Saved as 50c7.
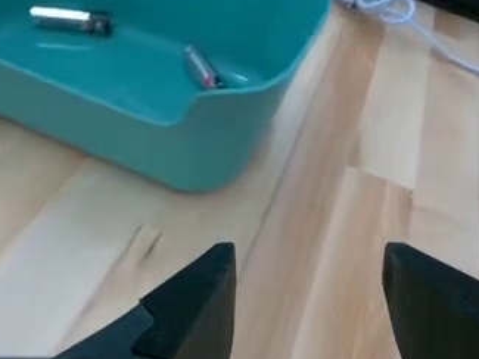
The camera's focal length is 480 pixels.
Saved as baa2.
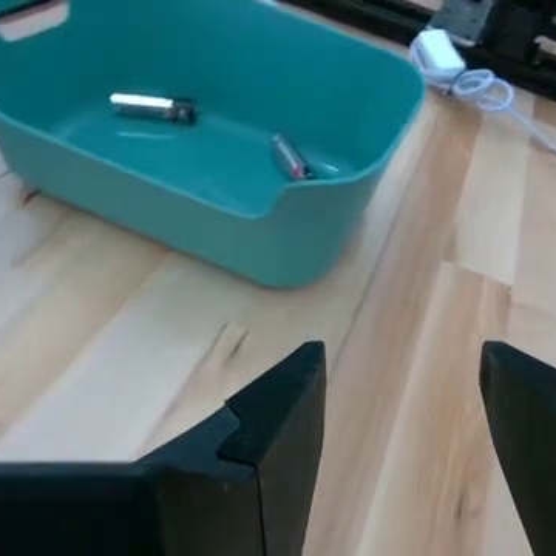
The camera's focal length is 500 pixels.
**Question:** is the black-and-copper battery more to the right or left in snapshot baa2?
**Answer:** left

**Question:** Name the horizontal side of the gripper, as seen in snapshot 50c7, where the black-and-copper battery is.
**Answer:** left

